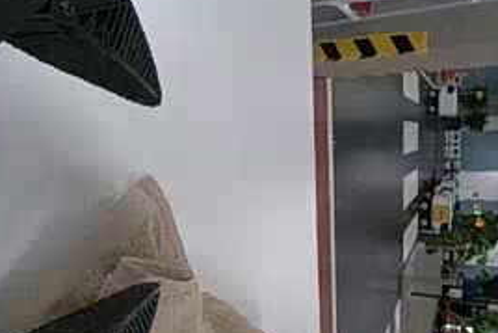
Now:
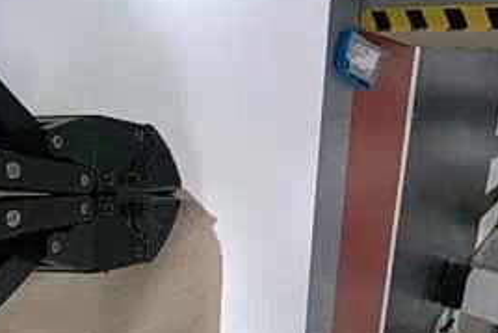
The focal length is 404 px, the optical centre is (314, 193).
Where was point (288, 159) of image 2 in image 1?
[296, 159]
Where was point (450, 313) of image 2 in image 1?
[392, 331]
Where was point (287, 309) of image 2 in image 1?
[306, 311]
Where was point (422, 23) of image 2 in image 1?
[336, 54]
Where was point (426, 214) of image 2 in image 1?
[357, 236]
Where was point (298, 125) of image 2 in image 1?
[299, 127]
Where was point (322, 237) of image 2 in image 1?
hidden
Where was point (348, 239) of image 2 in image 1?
hidden
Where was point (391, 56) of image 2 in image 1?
hidden
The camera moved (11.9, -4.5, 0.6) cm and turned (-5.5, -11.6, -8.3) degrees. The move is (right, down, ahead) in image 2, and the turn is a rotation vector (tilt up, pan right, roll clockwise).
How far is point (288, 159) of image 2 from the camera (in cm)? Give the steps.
Same point in image 1: (296, 159)
Lens distortion: small
Without the rotation = (296, 159) rotated by (5.5, 11.6, 8.3) degrees = (387, 123)
Parallax in x = 387 - 288 = 99 px
Pixels from centre = 387 - 314 = 73 px
Depth = (focal length · move right - pixels from centre · move ahead) / parallax = (404 · 11.9 - 73 · 0.6) / 99 = (4807.6 - 43.8) / 99 = 4763.8 / 99 = 48.1 cm
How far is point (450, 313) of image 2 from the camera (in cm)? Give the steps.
Same point in image 1: (392, 331)
Lens distortion: small
Without the rotation = (392, 331) rotated by (5.5, 11.6, 8.3) degrees = (458, 311)
Parallax in x = 458 - 450 = 8 px, too small to triangulate
Estimated depth ≈ 571.4 cm
